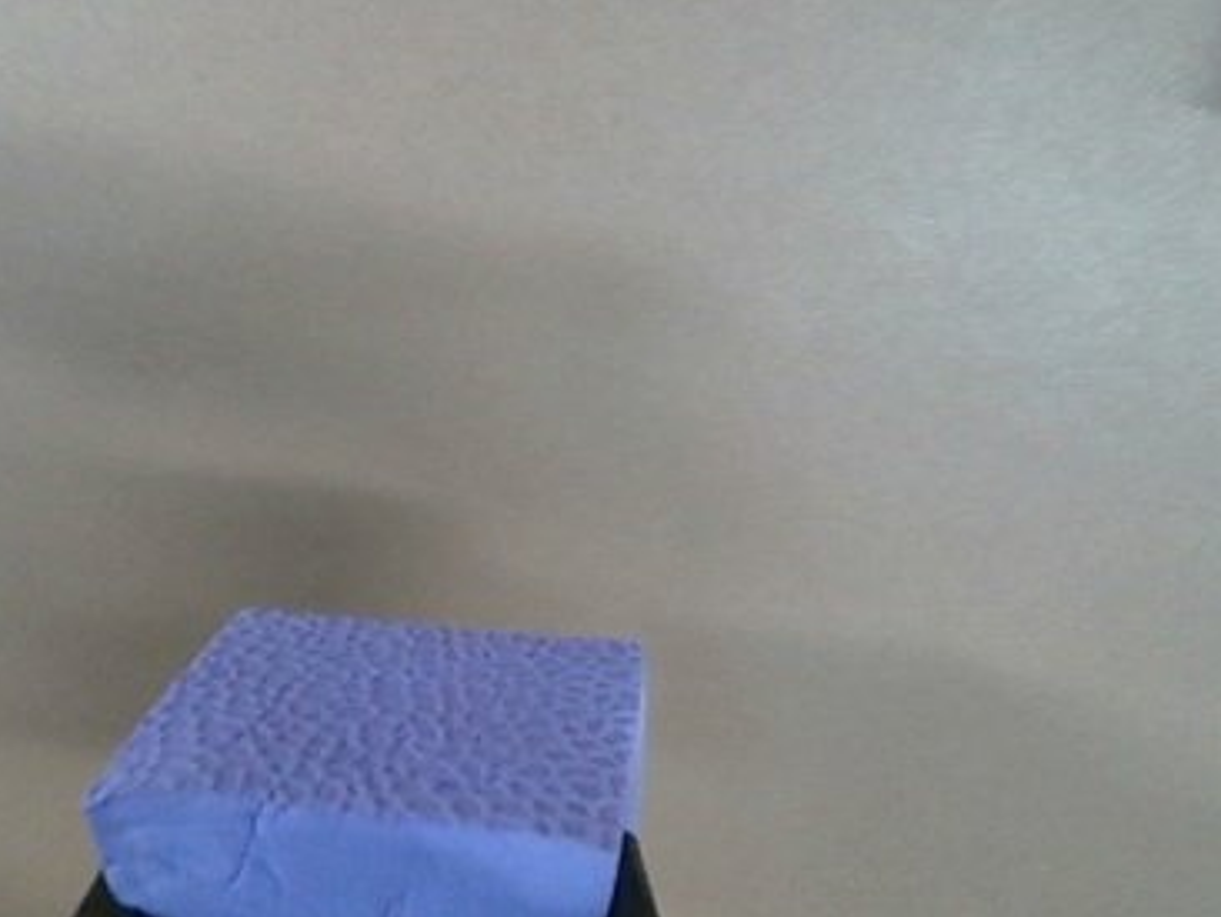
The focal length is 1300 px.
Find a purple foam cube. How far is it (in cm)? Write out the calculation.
Pixel: (391, 808)
Opposite edges: (131, 739), (618, 853)
Size in pixels = √((618 − 131)² + (853 − 739)²) = 500 px
True size ≈ 5.4 cm
Depth = focal length × true size ÷ size in pixels = 1300 × 5.4 ÷ 500 = 14.0 cm
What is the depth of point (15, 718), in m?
0.313
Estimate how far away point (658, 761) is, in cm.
29.1
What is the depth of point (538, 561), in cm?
28.8
